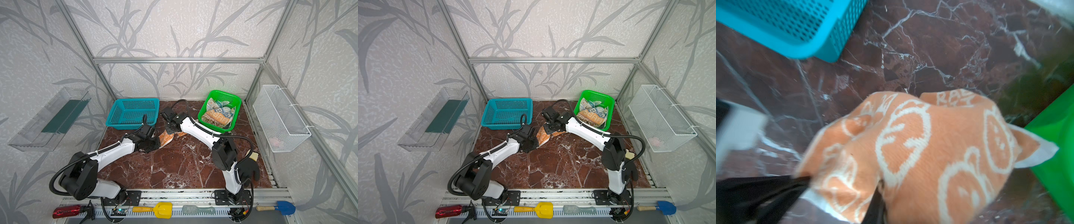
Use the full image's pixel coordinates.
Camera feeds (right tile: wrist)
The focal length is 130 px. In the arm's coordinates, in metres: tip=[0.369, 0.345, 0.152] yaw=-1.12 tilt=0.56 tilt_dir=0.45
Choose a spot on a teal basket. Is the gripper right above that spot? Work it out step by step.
Teal basket: pixel (793, 49)
Where the gripper would land: (888, 185)
Offset right in the picture ≈ -0.102 m
Offset up in the picture ≈ 0.119 m
Picture right, in the arm's axes = (cos(yaw), sin(yaw)) = (cos(-1.12), sin(-1.12)) = (0.436, -0.900)
Picture up, in the arm's axes = (-sin(yaw), cos(yaw)) = (0.900, 0.436)
Move = offset right × picture right + offset up × picture up = -0.102 × (0.436, -0.900) + 0.119 × (0.900, 0.436) = (0.063, 0.144) m
Goal = tip + move = (0.369, 0.345) + (0.063, 0.144) = (0.432, 0.489) m
Length of the move = √(0.063² + 0.144²) = 0.157 m
Lined up (within 0.02 m)? 0.157 ≥ 0.02, so no
